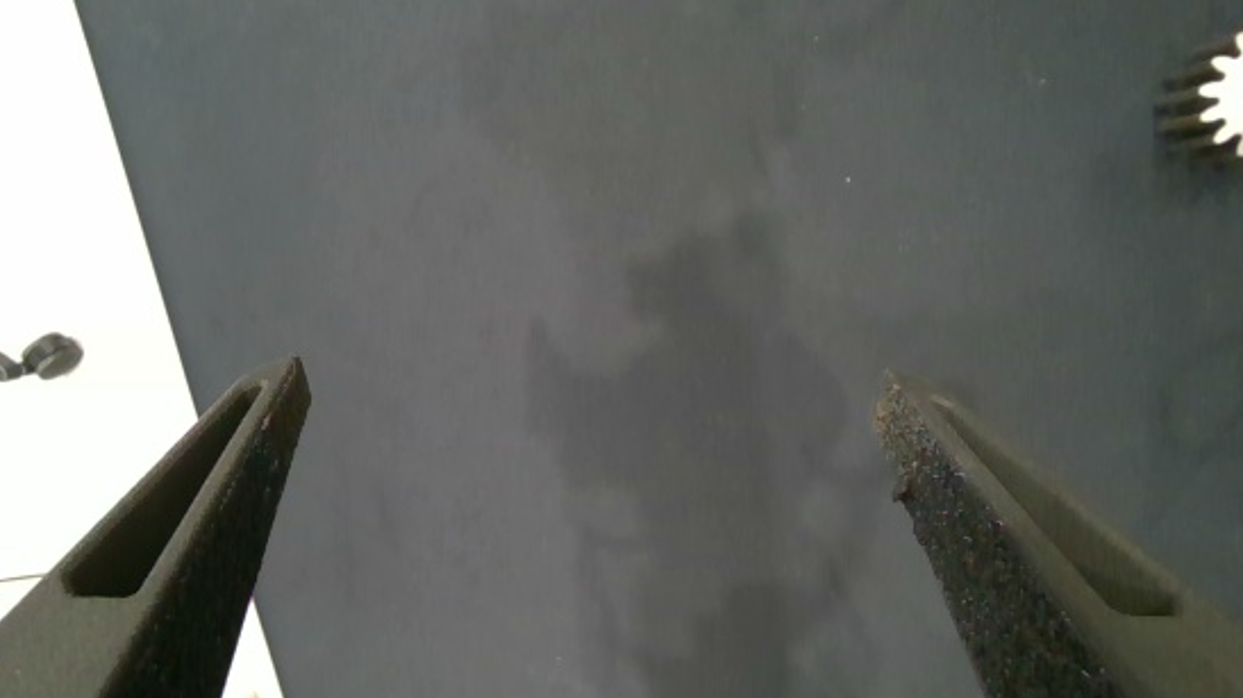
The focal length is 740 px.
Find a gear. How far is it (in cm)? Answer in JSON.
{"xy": [1207, 103], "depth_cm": 23.8}
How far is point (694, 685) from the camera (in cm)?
34.9
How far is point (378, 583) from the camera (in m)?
0.375
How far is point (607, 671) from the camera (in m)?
0.357
